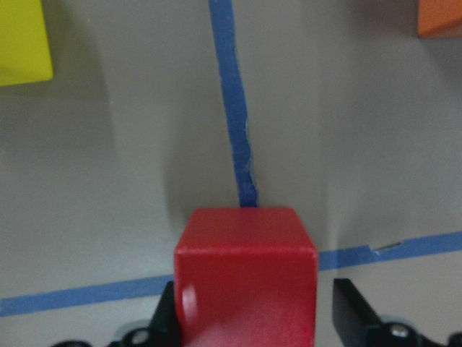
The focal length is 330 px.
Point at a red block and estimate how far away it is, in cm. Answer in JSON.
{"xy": [246, 262], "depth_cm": 11.1}
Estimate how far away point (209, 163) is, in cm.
15.5
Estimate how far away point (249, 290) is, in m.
0.112
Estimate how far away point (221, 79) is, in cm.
14.8
